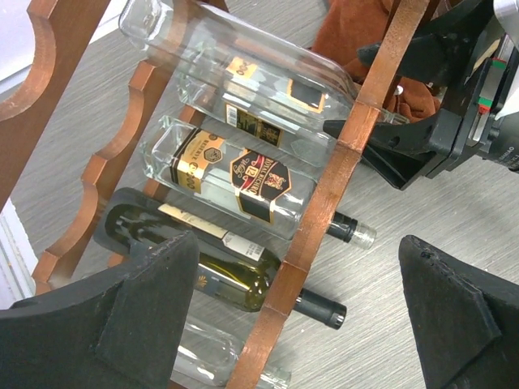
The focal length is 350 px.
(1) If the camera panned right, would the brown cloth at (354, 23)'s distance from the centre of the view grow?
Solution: No
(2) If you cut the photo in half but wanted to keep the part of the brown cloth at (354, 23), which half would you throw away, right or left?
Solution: Left
